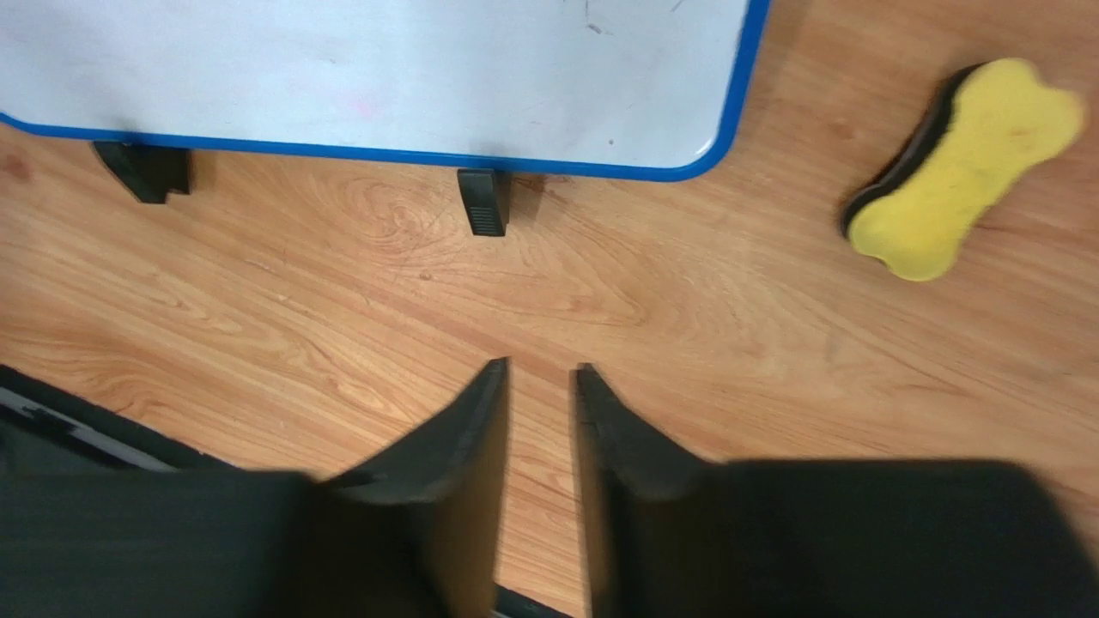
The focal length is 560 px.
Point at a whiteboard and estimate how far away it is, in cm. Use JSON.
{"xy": [559, 87], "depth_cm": 17.5}
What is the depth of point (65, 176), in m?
0.266
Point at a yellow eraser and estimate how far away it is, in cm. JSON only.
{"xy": [1001, 123], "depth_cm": 17.8}
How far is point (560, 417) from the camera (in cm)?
25.6
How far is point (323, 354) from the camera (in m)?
0.269
